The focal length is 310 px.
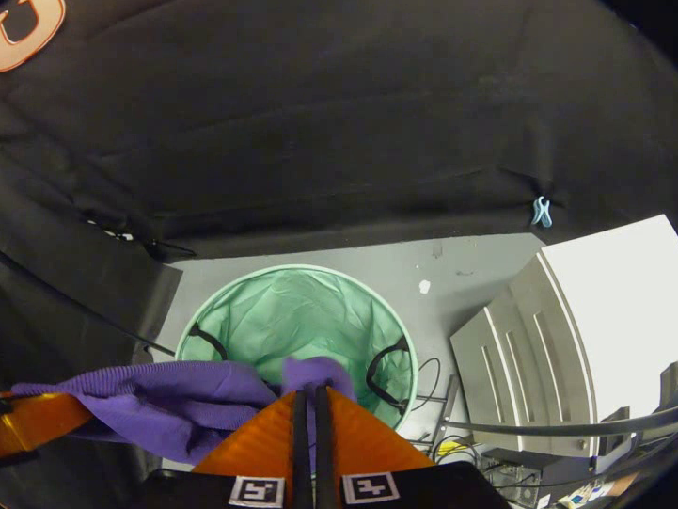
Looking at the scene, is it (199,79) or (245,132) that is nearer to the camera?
(199,79)

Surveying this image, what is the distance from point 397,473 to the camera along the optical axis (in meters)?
0.06

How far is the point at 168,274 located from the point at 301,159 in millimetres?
733

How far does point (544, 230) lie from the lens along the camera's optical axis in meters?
1.09

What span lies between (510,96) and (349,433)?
847mm

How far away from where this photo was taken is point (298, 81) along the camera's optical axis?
510 millimetres

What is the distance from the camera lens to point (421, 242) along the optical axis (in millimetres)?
1149

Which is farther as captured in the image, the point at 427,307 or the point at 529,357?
the point at 427,307

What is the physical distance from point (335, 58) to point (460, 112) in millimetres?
344

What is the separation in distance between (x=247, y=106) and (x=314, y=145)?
200 millimetres

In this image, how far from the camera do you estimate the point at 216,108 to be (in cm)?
52.8

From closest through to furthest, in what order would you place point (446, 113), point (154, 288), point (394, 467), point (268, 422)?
1. point (394, 467)
2. point (268, 422)
3. point (446, 113)
4. point (154, 288)

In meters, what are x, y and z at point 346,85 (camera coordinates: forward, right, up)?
(0.539, 0.028, 0.401)

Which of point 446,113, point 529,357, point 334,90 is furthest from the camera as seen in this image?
point 446,113

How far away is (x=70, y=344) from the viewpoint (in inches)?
24.01

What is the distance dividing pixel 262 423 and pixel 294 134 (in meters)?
0.68

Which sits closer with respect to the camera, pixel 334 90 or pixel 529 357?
pixel 529 357

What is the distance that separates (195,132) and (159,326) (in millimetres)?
851

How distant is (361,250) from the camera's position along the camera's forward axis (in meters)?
1.15

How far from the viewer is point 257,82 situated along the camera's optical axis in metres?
0.49

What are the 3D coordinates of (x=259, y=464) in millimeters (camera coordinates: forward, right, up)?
(71, -23, -76)

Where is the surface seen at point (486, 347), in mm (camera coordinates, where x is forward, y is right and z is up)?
(630, 362, -244)

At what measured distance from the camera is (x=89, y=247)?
0.67 metres
